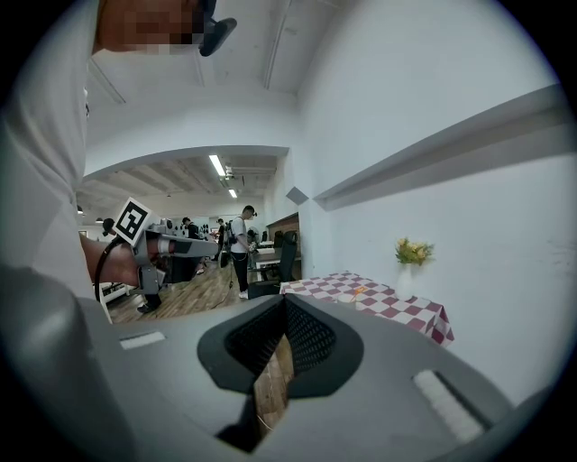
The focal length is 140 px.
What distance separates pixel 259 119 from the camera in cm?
141.0

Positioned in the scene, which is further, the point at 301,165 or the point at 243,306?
the point at 301,165

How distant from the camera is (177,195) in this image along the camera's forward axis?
4954 mm

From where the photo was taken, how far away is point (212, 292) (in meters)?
2.40

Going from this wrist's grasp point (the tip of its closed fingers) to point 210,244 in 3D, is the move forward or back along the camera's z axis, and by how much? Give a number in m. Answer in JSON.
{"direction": "forward", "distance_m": 0.123}

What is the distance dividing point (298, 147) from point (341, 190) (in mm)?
752

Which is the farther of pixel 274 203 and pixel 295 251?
pixel 274 203

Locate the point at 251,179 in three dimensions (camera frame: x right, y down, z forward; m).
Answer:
(-1.218, -1.688, 4.407)

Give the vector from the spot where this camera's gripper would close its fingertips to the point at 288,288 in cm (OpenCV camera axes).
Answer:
(0.8, 36.6, 80.9)

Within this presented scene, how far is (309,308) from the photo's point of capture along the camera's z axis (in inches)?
3.38

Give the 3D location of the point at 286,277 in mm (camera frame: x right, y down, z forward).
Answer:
(-19, 579, 1570)

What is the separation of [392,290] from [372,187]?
681 mm

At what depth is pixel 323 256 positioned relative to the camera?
4.695 feet

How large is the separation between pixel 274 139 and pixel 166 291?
3516mm

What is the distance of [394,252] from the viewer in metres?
0.70

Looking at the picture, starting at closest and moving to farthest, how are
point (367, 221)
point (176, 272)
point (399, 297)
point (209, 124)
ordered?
1. point (176, 272)
2. point (399, 297)
3. point (367, 221)
4. point (209, 124)

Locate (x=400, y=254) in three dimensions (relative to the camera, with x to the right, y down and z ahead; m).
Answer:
(0.557, 0.125, 0.556)

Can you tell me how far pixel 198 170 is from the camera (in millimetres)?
3972

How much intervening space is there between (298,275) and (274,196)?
7.694 feet

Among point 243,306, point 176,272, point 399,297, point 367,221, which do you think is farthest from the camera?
point 367,221

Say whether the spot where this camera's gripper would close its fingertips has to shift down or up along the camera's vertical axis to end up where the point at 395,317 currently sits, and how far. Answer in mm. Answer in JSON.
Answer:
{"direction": "down", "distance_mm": 332}

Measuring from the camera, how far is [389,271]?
28.60 inches

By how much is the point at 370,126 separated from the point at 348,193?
571mm

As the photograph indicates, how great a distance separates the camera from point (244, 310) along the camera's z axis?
79 millimetres

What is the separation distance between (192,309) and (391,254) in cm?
261.4

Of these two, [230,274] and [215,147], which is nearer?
[215,147]

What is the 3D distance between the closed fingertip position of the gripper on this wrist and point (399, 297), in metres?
0.80
